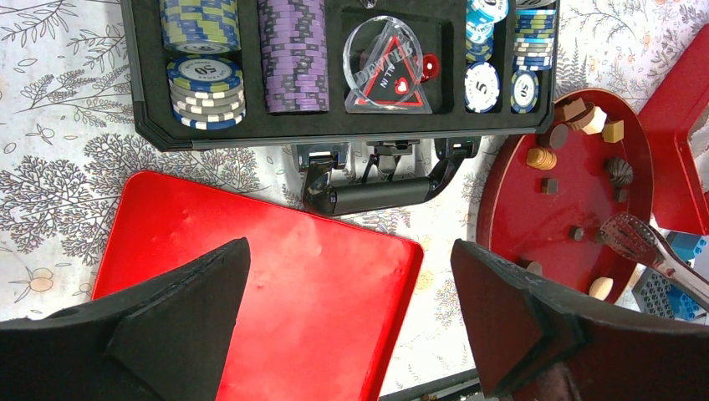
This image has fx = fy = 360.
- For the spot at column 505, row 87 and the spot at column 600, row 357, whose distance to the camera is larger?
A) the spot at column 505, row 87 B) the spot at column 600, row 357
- A
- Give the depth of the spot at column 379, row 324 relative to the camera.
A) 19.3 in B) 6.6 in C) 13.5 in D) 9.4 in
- C
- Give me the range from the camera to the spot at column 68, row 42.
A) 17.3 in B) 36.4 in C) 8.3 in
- C
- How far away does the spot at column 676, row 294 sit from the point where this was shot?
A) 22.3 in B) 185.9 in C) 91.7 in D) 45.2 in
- A
